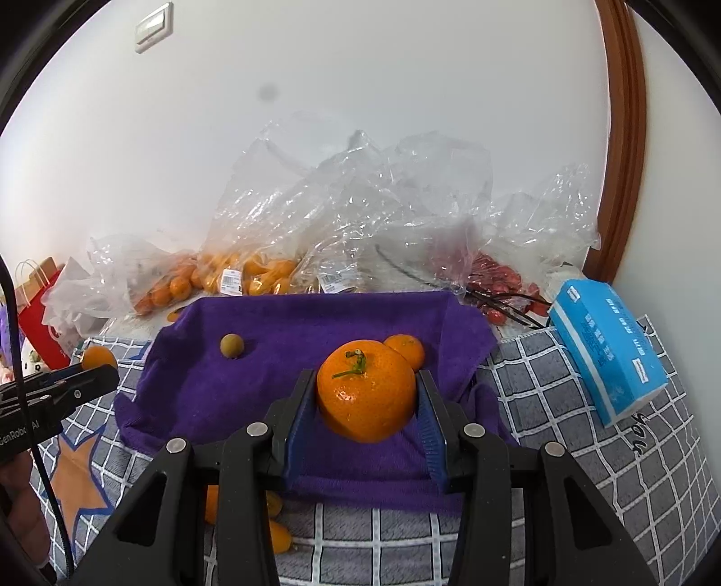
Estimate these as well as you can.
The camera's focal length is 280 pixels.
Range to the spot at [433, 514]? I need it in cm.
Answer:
Roughly 15.6 cm.
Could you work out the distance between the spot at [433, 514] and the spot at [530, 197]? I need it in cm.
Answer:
Roughly 41.5 cm.
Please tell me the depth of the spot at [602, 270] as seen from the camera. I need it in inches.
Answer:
Roughly 15.7 in.
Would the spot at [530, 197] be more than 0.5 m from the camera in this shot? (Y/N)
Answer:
N.
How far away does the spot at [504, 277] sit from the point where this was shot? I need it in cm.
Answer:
Roughly 32.5 cm.
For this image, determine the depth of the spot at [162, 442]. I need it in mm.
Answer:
Roughly 171 mm.
